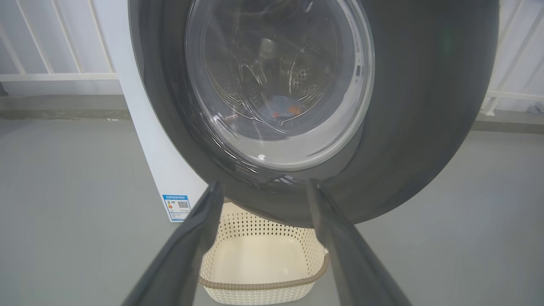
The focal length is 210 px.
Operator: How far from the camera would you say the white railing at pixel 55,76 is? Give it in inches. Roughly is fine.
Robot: 39in
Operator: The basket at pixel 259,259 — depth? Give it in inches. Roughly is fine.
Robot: 21in
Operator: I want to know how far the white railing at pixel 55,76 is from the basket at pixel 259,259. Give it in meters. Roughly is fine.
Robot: 1.35m
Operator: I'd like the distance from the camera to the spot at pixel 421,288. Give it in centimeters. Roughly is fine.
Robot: 47cm
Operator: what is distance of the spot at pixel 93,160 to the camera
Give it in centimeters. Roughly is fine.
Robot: 78cm
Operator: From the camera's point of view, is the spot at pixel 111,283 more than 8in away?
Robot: yep
